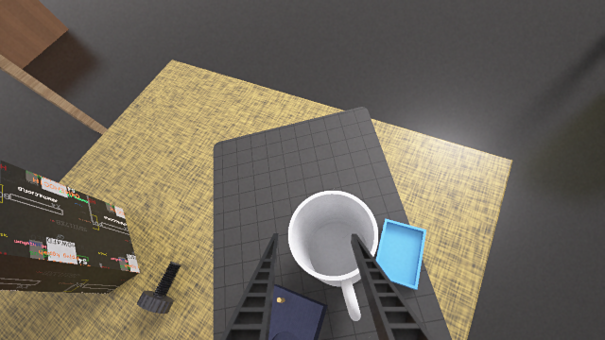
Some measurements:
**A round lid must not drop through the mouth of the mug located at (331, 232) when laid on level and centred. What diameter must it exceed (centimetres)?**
7

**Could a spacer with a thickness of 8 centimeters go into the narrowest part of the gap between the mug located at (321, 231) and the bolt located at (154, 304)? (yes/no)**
yes

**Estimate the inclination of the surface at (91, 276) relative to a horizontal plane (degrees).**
90

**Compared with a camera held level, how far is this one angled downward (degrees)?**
61

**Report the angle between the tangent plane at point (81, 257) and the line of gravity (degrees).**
0

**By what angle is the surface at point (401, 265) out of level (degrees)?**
0

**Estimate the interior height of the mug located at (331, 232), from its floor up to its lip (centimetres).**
10

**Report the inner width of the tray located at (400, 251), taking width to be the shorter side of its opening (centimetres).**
4

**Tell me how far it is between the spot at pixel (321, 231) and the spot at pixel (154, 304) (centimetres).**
22

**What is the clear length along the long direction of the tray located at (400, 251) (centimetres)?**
6

